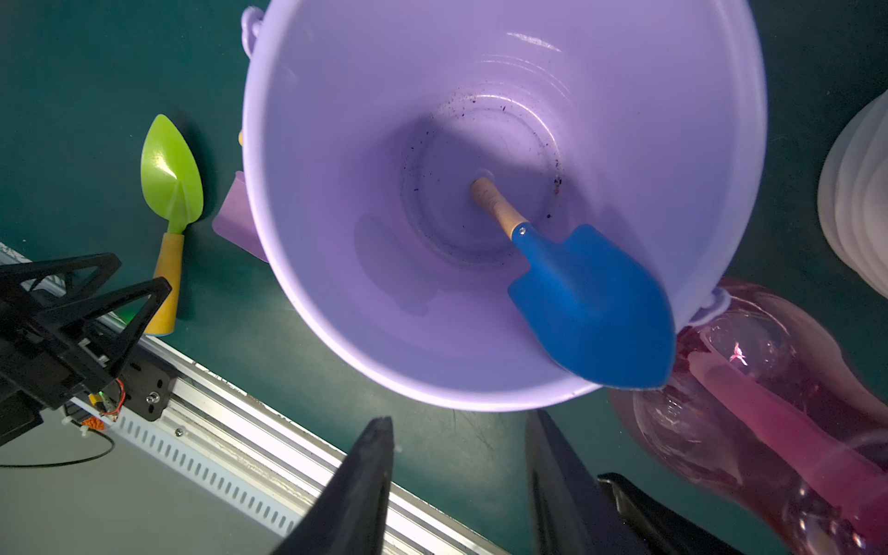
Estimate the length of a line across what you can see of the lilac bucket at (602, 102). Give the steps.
Real span ≈ 20.4 cm
Edges: (251, 205), (752, 205)
Span in the image = 752 − 251 = 501 px
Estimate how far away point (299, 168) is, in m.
0.154
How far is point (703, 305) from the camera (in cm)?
13.2
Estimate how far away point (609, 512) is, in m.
0.061
